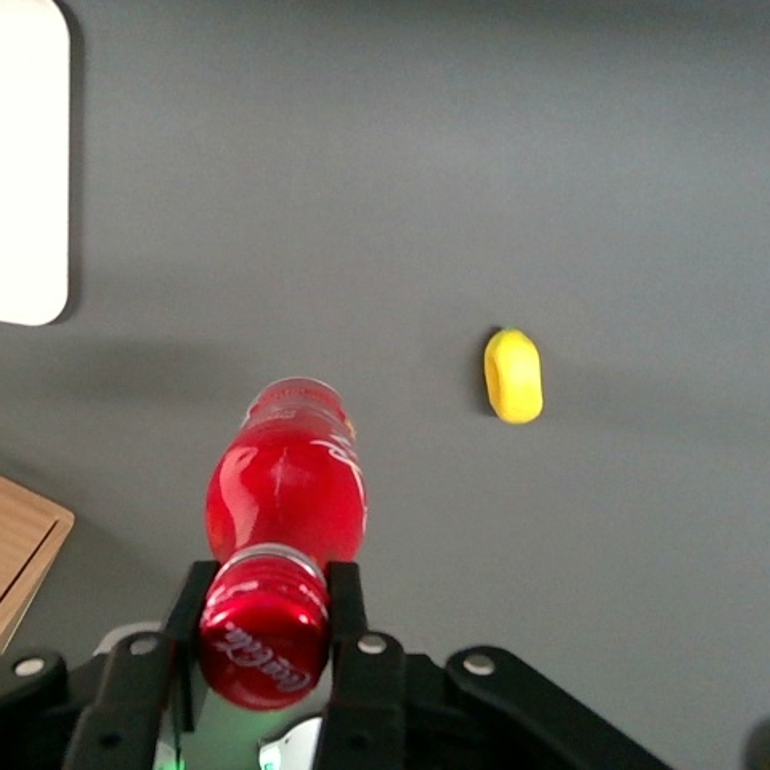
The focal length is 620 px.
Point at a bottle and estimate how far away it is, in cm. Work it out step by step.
Position in the image: (287, 504)
Endpoints: (209, 541), (358, 547)
Size in the image = sqrt((358 - 209)**2 + (547 - 541)**2) = 149 px
Actual size ~ 4.2 cm
Distance from the camera = focal length * actual size / size in the image = 620 * 4.2 / 149 = 17.5 cm
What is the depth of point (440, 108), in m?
0.483
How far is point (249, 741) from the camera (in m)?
0.741
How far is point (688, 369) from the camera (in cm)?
56.2
